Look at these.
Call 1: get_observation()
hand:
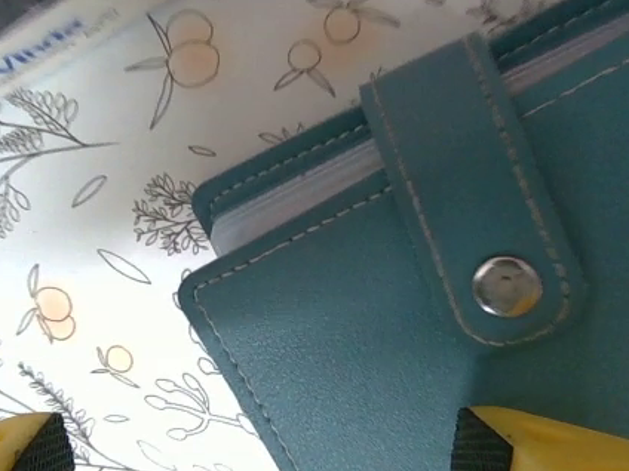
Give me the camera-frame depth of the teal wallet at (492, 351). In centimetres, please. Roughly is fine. 9 centimeters
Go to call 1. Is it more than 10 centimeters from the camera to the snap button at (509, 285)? no
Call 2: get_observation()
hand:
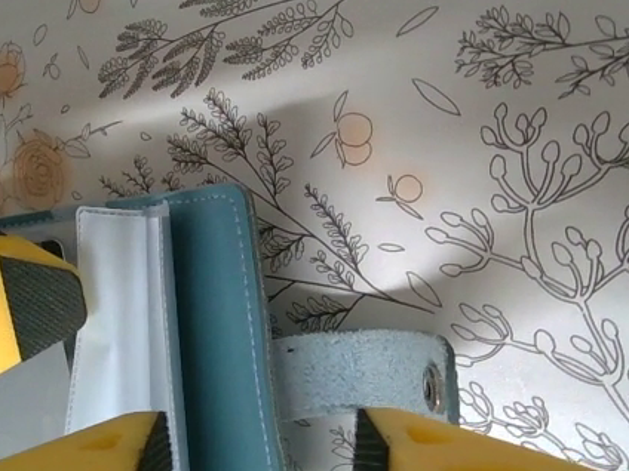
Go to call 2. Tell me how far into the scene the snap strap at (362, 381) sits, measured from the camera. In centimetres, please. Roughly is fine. 14 centimeters
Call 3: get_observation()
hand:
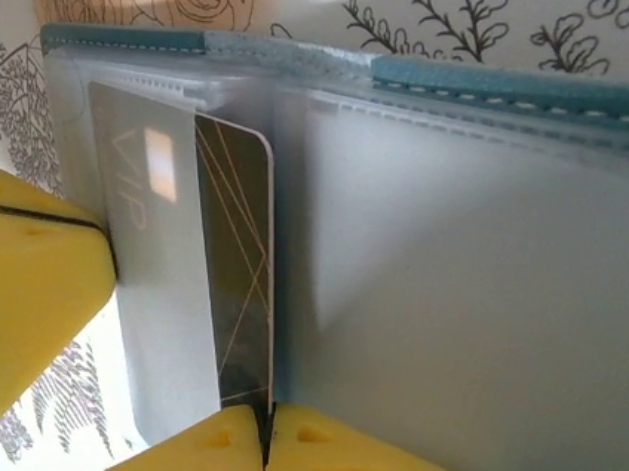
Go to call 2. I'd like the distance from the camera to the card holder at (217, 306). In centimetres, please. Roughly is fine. 14 centimeters
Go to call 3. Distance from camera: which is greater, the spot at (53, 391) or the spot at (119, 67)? the spot at (53, 391)
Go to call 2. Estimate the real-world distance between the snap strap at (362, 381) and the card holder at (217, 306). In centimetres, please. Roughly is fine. 4 centimeters
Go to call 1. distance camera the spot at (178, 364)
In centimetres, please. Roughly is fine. 13 centimeters
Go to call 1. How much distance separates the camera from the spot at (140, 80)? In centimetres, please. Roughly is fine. 12 centimeters
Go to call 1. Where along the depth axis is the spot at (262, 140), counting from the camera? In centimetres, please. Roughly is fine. 12 centimeters
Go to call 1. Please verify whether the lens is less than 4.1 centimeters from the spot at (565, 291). no
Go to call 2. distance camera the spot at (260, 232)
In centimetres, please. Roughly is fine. 17 centimeters
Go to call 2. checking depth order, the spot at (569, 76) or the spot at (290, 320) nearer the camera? the spot at (569, 76)
